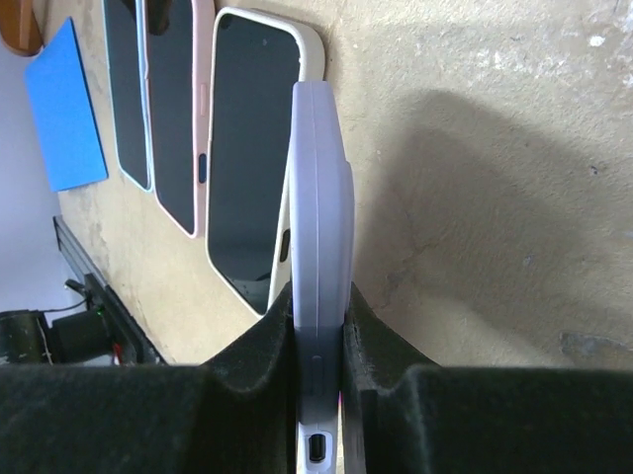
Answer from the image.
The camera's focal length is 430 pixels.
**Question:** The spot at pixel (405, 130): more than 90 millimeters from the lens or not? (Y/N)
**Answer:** Y

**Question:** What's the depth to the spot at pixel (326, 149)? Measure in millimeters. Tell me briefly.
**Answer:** Maybe 93 millimeters.

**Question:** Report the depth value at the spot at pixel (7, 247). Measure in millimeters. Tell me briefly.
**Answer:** About 696 millimeters.

